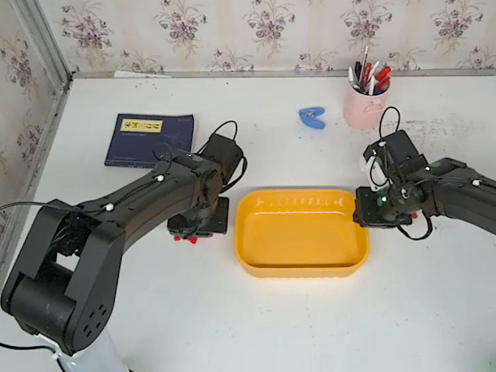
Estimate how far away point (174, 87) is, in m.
1.220
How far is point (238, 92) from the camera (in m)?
1.220
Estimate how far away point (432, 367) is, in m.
0.814
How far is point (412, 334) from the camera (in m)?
0.837
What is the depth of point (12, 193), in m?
1.049
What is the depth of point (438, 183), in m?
0.655
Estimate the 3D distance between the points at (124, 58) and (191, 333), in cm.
67.2
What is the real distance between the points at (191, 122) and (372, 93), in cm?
40.9
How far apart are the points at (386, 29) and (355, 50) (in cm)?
9.6
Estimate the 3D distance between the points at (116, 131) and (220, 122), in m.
0.235
